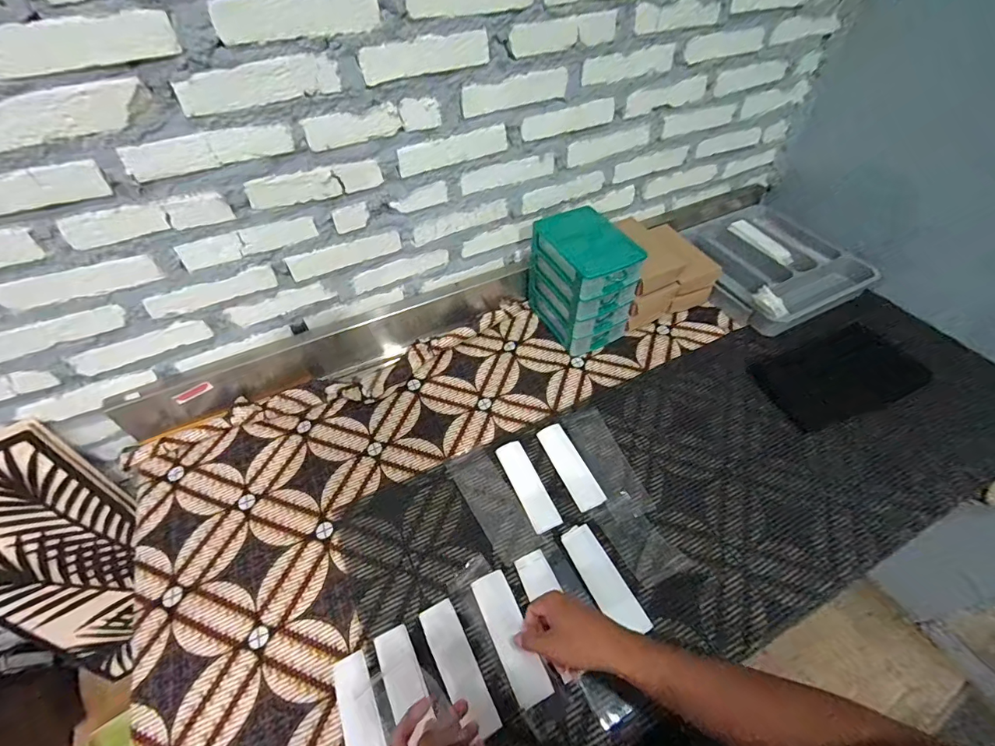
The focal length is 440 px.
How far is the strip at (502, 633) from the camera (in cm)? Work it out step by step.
Edges: (483, 576), (538, 703)
Actual span: about 18.0 cm
Apparent span = sqrt((538 - 483)^2 + (703 - 576)^2) = 138 px
Depth = focal length * actual span / apparent span = 440 * 18.0 / 138 = 57.4 cm
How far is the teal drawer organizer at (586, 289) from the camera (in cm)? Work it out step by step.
Edges: (585, 206), (585, 354)
Actual span: about 30.1 cm
Apparent span = 354 - 206 = 148 px
Depth = focal length * actual span / apparent span = 440 * 30.1 / 148 = 89.5 cm
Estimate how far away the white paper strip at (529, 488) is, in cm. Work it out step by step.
Edges: (505, 444), (551, 529)
Actual span: about 15.8 cm
Apparent span = sqrt((551 - 505)^2 + (529 - 444)^2) = 97 px
Depth = focal length * actual span / apparent span = 440 * 15.8 / 97 = 71.7 cm
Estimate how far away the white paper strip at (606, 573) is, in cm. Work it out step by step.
Edges: (572, 527), (642, 634)
Actual span: about 17.8 cm
Apparent span = sqrt((642 - 572)^2 + (634 - 527)^2) = 128 px
Depth = focal length * actual span / apparent span = 440 * 17.8 / 128 = 61.2 cm
